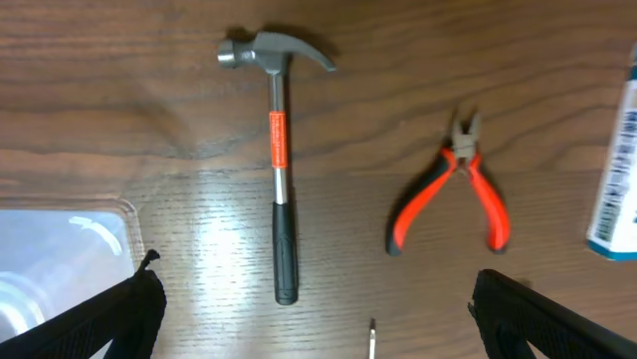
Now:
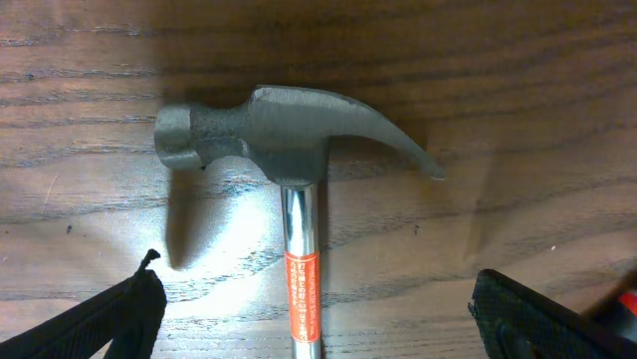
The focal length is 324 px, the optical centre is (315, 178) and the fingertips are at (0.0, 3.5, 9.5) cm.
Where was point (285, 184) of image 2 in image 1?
[269, 73]
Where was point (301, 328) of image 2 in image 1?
[277, 157]
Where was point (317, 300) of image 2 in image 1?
[285, 142]
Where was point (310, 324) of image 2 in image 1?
[281, 155]
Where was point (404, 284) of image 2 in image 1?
[331, 146]
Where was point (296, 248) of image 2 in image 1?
[274, 107]
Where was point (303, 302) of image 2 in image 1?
[277, 140]
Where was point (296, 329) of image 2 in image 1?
[274, 160]
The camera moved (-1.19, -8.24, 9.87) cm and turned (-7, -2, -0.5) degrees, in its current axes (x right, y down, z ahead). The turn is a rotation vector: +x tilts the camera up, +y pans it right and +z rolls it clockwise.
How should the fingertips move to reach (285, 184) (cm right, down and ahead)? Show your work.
In image 1: (269, 73)
Lens distortion: small
Without the rotation = (269, 73) rotated by (7, 2, 0.5) degrees = (280, 27)
Parallax in y = 27 - 184 = -157 px
Pixels from centre = 27 - 178 = -151 px
Depth = (focal length × move down - pixels from centre × move ahead) / parallax = (324 × (-8.24) - (-151) × 9.87) / (-157) = (-2669.76 - (-1490.37)) / (-157) = -1179.39 / (-157) = 7.5 cm
Right of the camera = (x - centre x) × depth / focal length = (285 - 315) × 7.5 / 324 = -0.7 cm
Down from the camera = (y - centre y) × depth / focal length = (184 - 178) × 7.5 / 324 = 0.1 cm
Offset = (right, down, depth) - fingertips = (-0.7, 0.1, 7.5) - (0.0, 3.5, 9.5) = (-0.7, -3.4, -2.0) cm
Would closing now pinch that exact spot? no
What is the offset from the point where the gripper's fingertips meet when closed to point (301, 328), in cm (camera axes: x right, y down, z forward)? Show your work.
In image 1: (277, 157)
Lens distortion: small
Without the rotation = (277, 157) rotated by (7, 2, 0.5) degrees = (288, 117)
Parallax in y = 117 - 328 = -211 px
Pixels from centre = 117 - 178 = -61 px
Depth = (focal length × move down - pixels from centre × move ahead) / parallax = (324 × (-8.24) - (-61) × 9.87) / (-211) = (-2669.76 - (-602.07)) / (-211) = -2067.69 / (-211) = 9.8 cm
Right of the camera = (x - centre x) × depth / focal length = (301 - 315) × 9.8 / 324 = -0.4 cm
Down from the camera = (y - centre y) × depth / focal length = (328 - 178) × 9.8 / 324 = 4.5 cm
Offset = (right, down, depth) - fingertips = (-0.4, 4.5, 9.8) - (0.0, 3.5, 9.5) = (-0.4, 1.0, 0.3) cm
Would closing now pinch that exact spot? maybe
